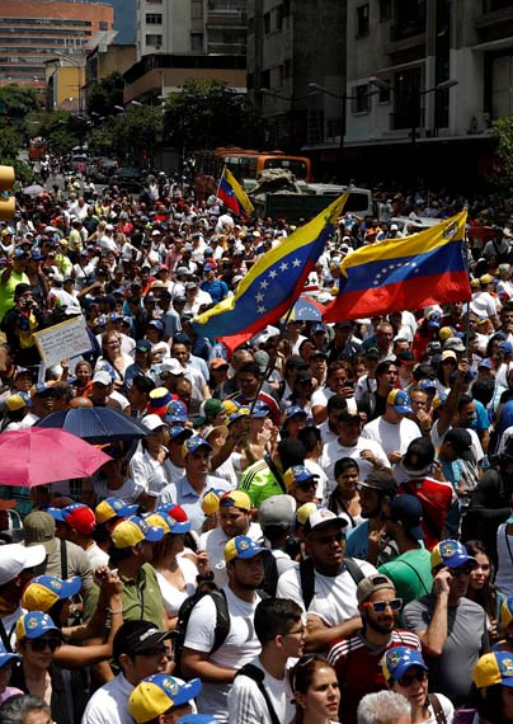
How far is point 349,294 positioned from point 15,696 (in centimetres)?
812

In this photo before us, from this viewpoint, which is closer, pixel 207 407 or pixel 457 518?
pixel 457 518

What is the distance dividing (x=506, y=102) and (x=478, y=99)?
2.01 m

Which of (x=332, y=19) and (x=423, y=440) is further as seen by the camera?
(x=332, y=19)

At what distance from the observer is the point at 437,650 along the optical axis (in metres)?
6.06

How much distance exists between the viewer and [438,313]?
15934 mm

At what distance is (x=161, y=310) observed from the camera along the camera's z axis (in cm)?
1608

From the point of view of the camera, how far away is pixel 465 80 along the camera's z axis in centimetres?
4762

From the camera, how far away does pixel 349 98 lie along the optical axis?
6268cm

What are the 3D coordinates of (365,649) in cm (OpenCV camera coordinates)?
(48, 128, 570)

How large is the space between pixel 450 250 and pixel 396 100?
153 feet

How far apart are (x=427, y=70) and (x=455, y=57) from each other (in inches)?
156

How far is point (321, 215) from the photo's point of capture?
12209mm

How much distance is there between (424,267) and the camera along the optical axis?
1224 cm

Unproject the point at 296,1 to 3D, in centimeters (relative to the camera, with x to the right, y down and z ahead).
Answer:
(226, -2043, 7230)

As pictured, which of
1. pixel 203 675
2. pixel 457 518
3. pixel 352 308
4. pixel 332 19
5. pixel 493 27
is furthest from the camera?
pixel 332 19

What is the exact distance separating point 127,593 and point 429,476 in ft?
9.78

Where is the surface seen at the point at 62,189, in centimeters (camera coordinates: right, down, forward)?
(-872, -776, 5690)

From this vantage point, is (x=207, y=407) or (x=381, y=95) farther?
(x=381, y=95)

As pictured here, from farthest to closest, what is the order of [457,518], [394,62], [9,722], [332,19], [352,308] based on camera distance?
[332,19]
[394,62]
[352,308]
[457,518]
[9,722]

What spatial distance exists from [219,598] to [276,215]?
3259cm

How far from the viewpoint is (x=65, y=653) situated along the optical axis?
572 centimetres

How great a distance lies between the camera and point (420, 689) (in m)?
5.21
